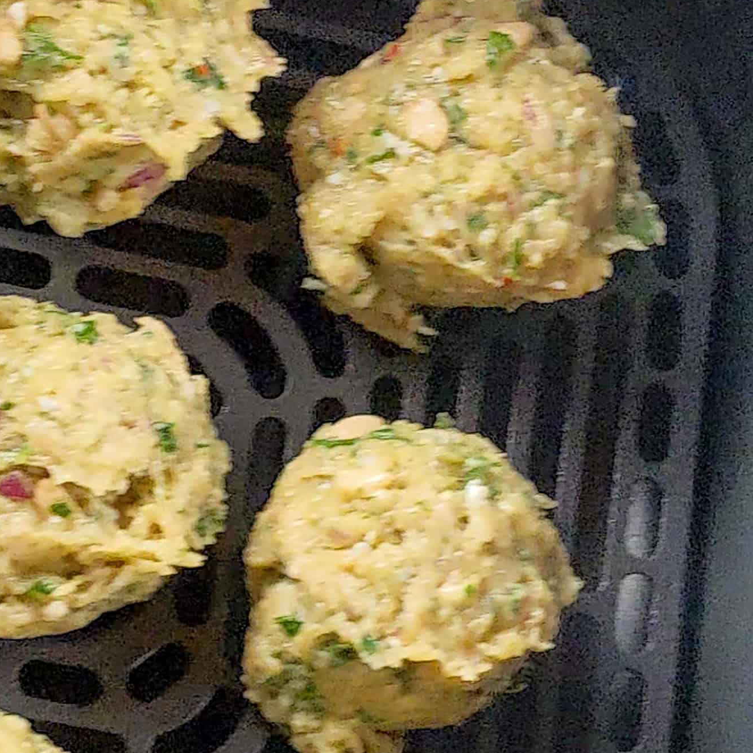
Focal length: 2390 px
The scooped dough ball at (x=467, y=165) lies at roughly 31 centimeters from the camera.
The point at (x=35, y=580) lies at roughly 30 centimeters from the camera.
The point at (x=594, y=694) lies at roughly 33 centimeters from the camera.
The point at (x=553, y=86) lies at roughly 31 centimeters from the camera.
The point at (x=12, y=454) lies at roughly 30 centimeters from the camera.
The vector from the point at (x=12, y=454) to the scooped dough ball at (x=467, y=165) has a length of 7 centimeters.
